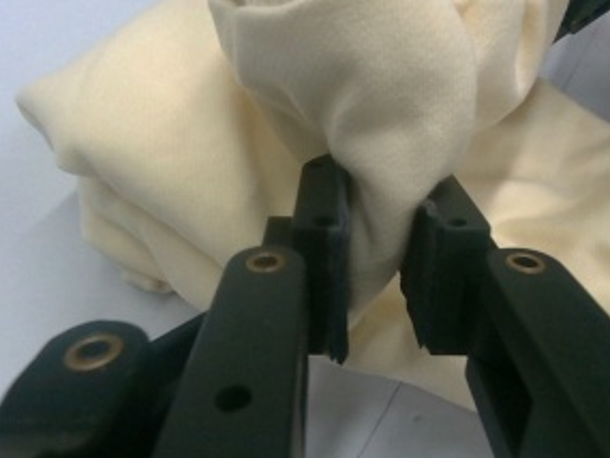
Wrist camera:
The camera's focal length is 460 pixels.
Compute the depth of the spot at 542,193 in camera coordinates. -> ~16.0 centimetres
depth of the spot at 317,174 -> ~9.3 centimetres
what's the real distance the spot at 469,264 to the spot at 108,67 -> ~8.4 centimetres
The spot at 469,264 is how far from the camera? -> ~7.7 centimetres
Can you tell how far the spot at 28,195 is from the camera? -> ~15.5 centimetres
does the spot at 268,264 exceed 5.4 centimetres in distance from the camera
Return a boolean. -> true
